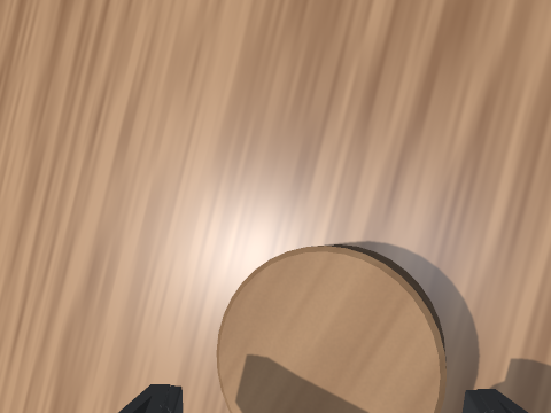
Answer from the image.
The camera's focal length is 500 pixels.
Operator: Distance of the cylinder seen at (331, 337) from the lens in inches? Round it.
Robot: 5
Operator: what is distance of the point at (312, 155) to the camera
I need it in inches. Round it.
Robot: 6
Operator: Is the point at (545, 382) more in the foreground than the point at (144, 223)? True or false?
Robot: true
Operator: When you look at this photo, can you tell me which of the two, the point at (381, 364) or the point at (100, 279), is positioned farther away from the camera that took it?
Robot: point at (100, 279)
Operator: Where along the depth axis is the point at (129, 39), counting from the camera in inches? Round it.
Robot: 6
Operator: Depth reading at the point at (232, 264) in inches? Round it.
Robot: 6
